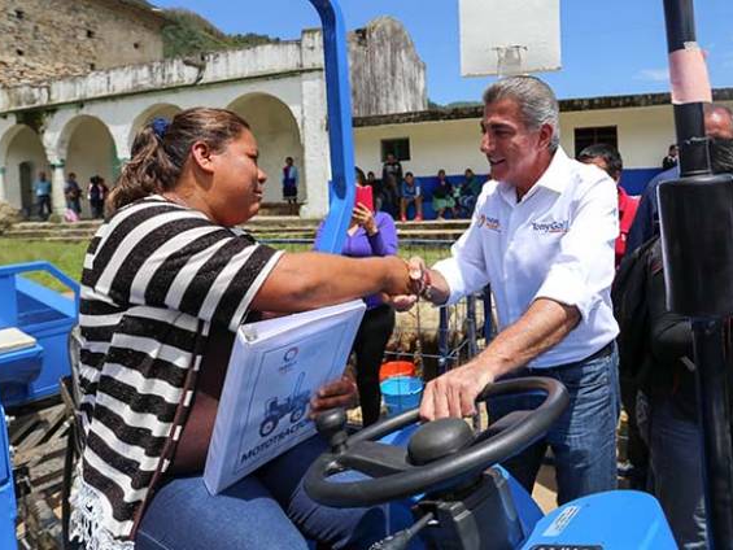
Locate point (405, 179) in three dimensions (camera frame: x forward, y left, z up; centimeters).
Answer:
(1698, -107, 263)

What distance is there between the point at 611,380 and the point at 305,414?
1.10 m

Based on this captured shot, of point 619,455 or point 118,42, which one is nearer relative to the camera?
point 619,455

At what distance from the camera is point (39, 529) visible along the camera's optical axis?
2544 millimetres

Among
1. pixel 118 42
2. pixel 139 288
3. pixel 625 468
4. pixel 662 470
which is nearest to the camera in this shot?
pixel 139 288

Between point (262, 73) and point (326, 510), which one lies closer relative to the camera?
point (326, 510)

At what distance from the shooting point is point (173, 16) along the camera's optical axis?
114 ft

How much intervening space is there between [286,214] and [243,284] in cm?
1804

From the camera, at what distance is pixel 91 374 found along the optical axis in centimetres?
146

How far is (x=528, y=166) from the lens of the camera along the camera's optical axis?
6.37 feet

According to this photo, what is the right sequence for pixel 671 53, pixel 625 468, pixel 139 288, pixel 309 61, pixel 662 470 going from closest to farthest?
pixel 671 53 → pixel 139 288 → pixel 662 470 → pixel 625 468 → pixel 309 61

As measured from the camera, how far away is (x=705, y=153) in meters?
0.95

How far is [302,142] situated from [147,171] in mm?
15977

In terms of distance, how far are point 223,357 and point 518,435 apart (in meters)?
0.68

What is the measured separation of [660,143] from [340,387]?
52.6 ft

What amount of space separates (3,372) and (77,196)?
2087 cm

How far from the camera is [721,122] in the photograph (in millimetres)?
3240

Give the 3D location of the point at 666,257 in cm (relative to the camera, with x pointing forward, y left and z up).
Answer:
(95, -46, 3)

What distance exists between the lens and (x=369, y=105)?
19.6 m

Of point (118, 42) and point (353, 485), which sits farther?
point (118, 42)

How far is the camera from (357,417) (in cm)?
494

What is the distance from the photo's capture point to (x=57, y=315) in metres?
4.14

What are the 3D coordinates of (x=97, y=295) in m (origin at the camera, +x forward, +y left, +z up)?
(1.38, 0.60, -0.05)
